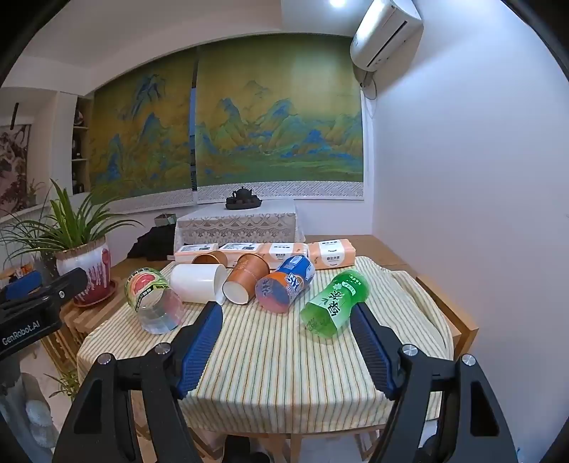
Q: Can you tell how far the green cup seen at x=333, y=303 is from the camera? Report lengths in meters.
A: The green cup seen at x=333, y=303 sits about 0.286 m away.
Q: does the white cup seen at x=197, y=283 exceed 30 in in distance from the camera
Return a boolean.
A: false
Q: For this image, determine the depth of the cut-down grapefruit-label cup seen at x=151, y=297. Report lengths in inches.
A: Around 10.6 in.
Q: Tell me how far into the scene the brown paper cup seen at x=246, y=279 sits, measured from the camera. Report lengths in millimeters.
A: About 379 mm.
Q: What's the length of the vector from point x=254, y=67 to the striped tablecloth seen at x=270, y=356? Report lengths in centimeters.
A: About 211.9 cm.
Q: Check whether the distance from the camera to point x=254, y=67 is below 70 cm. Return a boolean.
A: false
